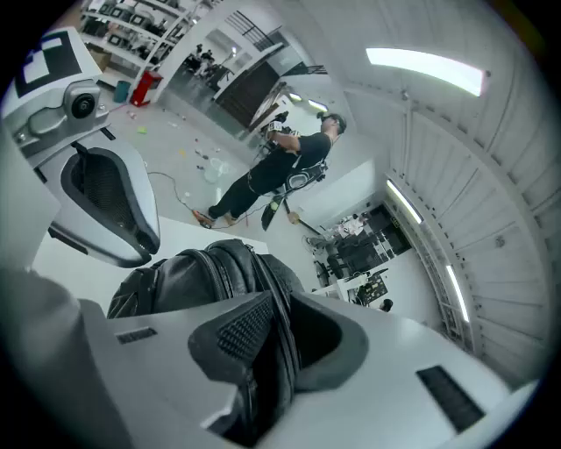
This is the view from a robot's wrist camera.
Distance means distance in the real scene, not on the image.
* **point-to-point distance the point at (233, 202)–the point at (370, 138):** 337 cm
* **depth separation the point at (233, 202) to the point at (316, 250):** 233 cm
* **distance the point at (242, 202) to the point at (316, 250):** 284 cm
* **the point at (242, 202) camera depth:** 128 cm
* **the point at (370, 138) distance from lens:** 239 cm
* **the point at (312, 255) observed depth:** 322 cm
